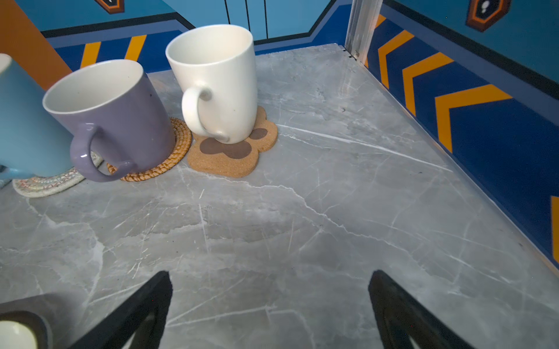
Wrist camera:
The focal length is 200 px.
Operator: From where the camera is, is the white cup at (217,79) the more distant one compared to the tan woven coaster at (178,144)? (Y/N)
Robot: N
Operator: Distance from the lavender cup at (115,115) to the paw-print coaster at (233,157)? Roughly is fine.
Robot: about 116 millimeters
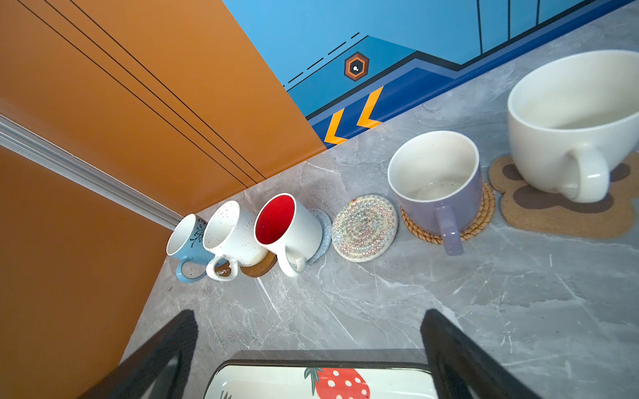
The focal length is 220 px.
Operator: From where the camera is, is the tan woven coaster at (484,213) the more distant one compared to the bare cream woven coaster at (364,228)? (Y/N)
Robot: N
Operator: Distance from the grey coaster at (325,239) to the paw-print coaster at (553,213)? Roughly is fine.
Robot: about 271 millimeters
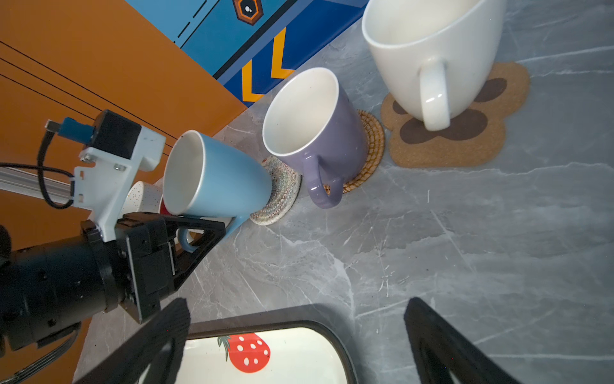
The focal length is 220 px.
Operator: From where the camera is, is the glossy light blue ceramic mug at (216,176) the more distant one compared to the pale woven round coaster at (282,199)? (Y/N)
Robot: N
Operator: Distance from the glossy light blue ceramic mug at (216,176) to the pale woven round coaster at (282,199)? Roughly is fine.
Robot: about 102 millimeters
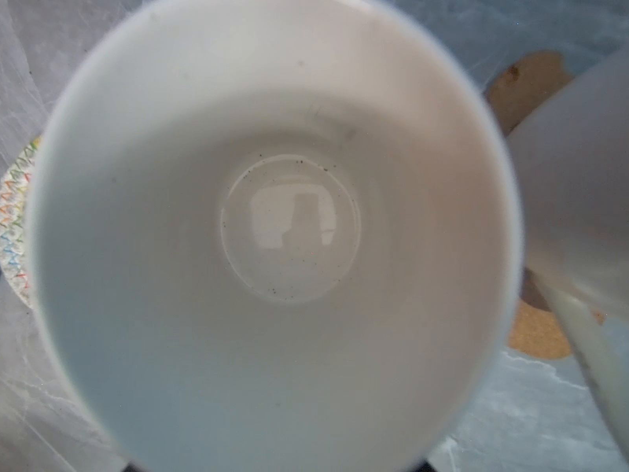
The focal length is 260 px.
Operator: Distance from the point at (203,376) to the paw-shaped coaster at (527,77)? Roughly is fine.
Robot: about 170 millimeters
